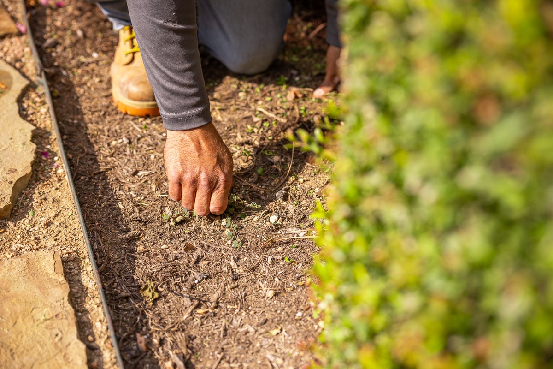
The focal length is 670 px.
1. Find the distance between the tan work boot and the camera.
Roughly 1.53 m.
